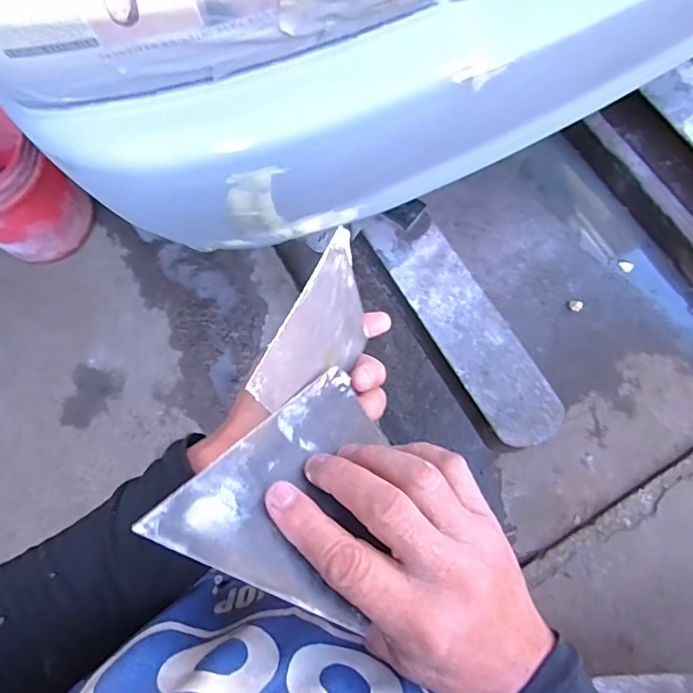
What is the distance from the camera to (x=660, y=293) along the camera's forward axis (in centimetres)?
143.5

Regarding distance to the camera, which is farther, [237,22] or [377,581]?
[237,22]

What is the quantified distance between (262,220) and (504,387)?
56.8 centimetres

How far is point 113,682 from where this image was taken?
20.8cm

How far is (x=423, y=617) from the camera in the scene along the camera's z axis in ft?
0.69

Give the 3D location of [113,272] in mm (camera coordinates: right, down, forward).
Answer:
(-661, -210, 1459)

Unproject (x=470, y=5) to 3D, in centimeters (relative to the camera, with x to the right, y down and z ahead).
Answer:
(10.8, -29.6, 44.6)

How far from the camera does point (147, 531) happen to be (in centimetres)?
20.8

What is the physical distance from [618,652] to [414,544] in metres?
1.28

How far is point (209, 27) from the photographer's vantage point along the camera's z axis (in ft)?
1.21

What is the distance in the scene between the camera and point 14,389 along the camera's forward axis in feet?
4.52

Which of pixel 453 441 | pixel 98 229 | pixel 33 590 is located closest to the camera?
pixel 33 590

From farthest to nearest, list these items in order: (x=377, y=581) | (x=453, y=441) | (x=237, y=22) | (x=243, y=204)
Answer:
(x=453, y=441), (x=243, y=204), (x=237, y=22), (x=377, y=581)

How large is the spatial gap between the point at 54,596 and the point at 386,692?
0.564 feet

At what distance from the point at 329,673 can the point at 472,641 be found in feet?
0.22

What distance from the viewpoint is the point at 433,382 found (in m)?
1.40

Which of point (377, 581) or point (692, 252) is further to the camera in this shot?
point (692, 252)

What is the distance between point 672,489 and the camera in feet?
4.13

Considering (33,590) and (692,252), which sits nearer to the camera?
(33,590)

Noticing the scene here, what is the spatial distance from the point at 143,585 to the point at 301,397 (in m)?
0.13

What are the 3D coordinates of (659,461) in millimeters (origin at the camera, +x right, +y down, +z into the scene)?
(801, 293, 1314)

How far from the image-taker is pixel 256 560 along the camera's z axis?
0.720 ft

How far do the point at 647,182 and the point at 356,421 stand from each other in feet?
5.03
